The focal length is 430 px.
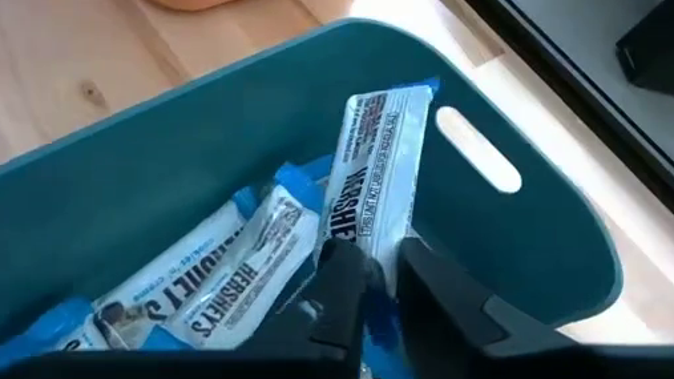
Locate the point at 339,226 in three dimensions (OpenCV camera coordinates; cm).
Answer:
(0.1, 0.9, 10.8)

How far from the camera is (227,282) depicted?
6.69 inches

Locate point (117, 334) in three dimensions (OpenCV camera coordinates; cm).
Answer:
(-7.8, 5.2, 15.6)

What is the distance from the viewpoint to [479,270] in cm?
19.8

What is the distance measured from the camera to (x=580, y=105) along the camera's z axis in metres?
0.310

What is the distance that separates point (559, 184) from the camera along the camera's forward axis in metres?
0.164

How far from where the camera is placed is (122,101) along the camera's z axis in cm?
21.5

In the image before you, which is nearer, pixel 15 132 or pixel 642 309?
pixel 15 132

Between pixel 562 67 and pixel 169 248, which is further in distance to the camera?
pixel 562 67

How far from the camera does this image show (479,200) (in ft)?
0.627

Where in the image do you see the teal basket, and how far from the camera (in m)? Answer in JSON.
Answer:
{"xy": [508, 258], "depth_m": 0.184}

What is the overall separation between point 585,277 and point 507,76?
0.196 meters

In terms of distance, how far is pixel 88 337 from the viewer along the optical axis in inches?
5.91

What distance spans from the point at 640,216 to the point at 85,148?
1.042ft

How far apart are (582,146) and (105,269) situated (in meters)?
0.298

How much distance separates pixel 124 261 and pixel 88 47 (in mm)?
123

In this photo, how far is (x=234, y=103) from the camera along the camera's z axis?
0.500 ft
